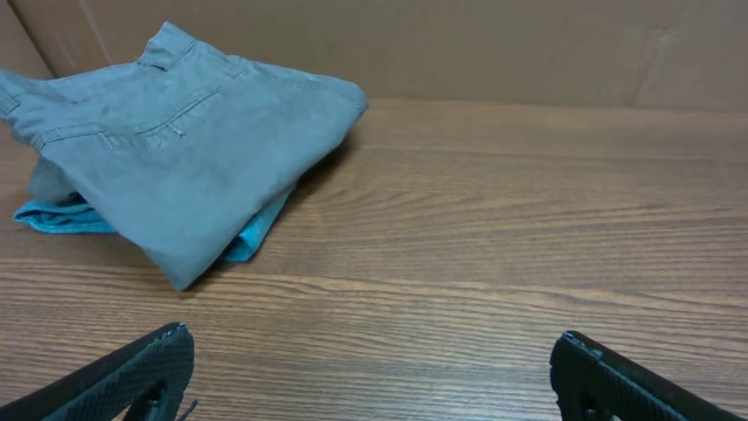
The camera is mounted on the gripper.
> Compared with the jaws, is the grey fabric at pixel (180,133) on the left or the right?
left
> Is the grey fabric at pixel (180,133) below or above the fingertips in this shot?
above
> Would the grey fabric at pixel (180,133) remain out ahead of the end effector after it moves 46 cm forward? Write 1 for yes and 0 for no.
0
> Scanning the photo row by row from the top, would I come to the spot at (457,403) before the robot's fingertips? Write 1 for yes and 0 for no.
0
